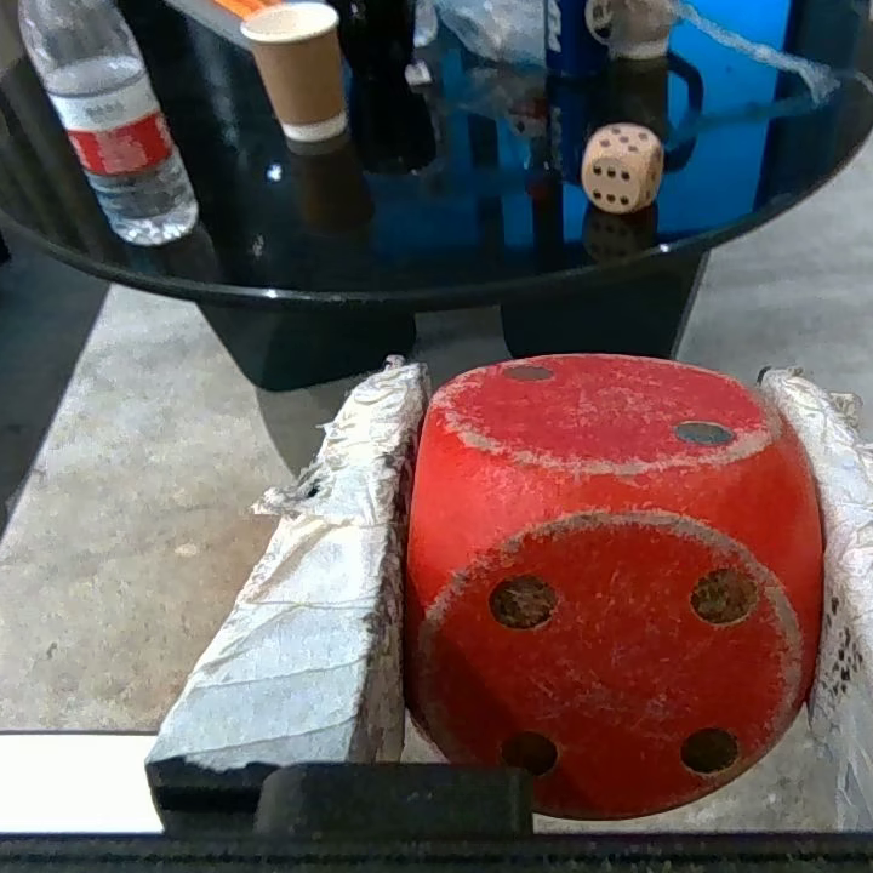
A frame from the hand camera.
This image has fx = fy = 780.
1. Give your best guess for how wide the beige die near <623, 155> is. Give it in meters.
About 0.061 m across.
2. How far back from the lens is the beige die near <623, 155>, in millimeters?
About 574 mm from the camera.
